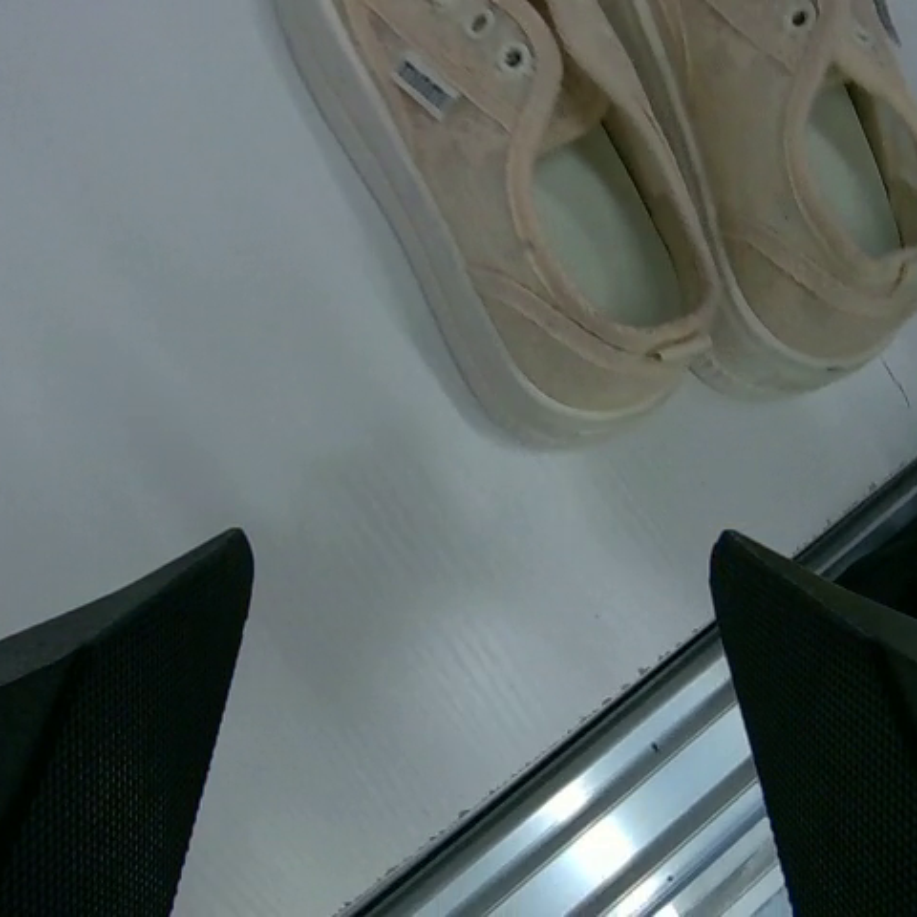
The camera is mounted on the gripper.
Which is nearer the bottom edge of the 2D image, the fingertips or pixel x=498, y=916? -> pixel x=498, y=916
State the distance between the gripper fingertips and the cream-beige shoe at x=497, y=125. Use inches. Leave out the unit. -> 4.8
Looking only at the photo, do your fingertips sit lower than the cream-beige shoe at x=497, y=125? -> yes
